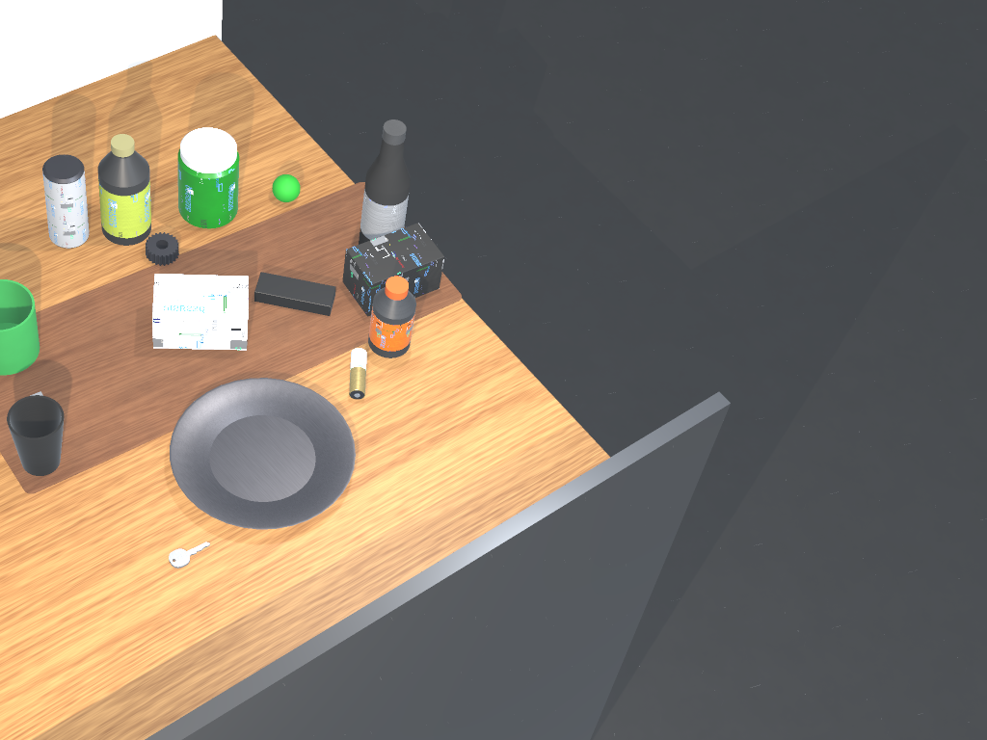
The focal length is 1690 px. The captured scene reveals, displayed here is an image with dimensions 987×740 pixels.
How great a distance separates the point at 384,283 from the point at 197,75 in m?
0.522

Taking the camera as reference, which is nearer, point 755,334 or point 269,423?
point 269,423

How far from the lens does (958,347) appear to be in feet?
10.910

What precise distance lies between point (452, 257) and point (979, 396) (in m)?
1.054

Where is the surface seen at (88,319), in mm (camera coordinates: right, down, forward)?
(-533, -67, 2216)

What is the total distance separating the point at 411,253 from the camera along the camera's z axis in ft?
7.458

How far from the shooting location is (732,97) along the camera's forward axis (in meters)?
3.684

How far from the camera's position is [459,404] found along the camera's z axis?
2216 mm

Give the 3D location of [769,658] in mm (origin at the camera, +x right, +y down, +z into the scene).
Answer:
(464, 485, 2833)

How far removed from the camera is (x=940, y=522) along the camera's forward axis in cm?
305.6

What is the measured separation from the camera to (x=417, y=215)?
334.1 cm

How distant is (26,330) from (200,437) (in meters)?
0.253

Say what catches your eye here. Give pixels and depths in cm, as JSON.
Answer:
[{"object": "ball", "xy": [285, 188], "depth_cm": 236.2}, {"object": "box", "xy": [390, 261], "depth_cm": 226.0}]

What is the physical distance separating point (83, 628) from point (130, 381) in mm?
361

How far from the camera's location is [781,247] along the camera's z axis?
3427mm

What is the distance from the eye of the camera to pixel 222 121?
2472 millimetres

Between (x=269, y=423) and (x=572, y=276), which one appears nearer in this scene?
(x=269, y=423)

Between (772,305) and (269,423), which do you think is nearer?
(269,423)
